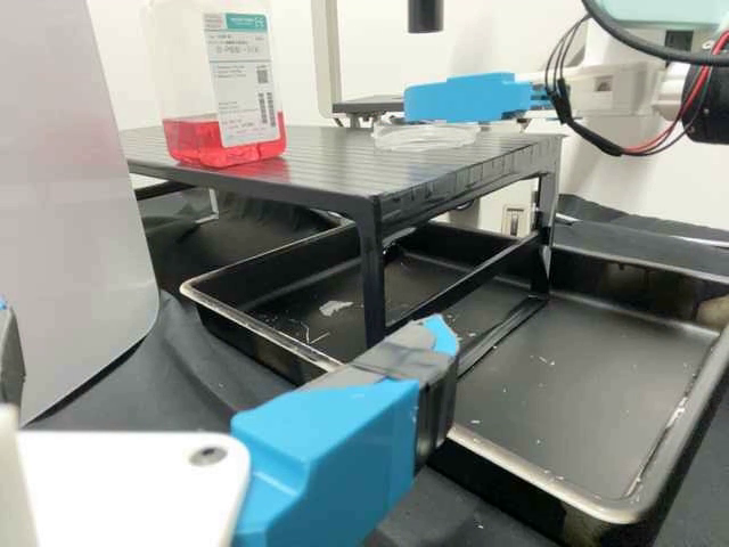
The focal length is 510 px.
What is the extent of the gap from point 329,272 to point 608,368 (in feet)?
0.975

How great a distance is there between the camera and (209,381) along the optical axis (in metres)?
0.361

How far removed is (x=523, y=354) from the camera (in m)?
0.398

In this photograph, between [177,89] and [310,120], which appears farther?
[310,120]

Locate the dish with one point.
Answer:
(427, 137)

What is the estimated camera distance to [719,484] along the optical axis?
0.275 metres

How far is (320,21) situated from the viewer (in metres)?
0.670

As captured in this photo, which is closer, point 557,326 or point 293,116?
point 557,326

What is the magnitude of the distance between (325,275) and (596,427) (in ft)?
1.051

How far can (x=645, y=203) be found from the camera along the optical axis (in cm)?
70.6

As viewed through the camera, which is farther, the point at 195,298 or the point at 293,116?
the point at 293,116

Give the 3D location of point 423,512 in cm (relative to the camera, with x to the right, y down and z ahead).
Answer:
(3.1, 12.1, 26.3)

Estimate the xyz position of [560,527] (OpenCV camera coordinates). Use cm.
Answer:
(8.9, 11.2, 23.0)

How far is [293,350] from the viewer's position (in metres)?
0.351

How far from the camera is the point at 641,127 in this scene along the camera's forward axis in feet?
2.251

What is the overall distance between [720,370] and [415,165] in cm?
21.5

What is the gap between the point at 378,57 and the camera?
906mm

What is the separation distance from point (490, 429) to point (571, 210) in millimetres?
500
